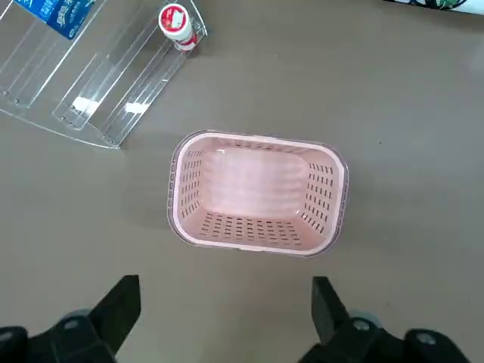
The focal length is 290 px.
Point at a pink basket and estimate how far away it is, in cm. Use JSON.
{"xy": [257, 193], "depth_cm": 66.7}
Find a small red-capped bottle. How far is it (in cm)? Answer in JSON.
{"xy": [175, 22], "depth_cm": 51.0}
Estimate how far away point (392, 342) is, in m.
0.10
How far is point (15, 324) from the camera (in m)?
0.70
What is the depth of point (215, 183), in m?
0.66
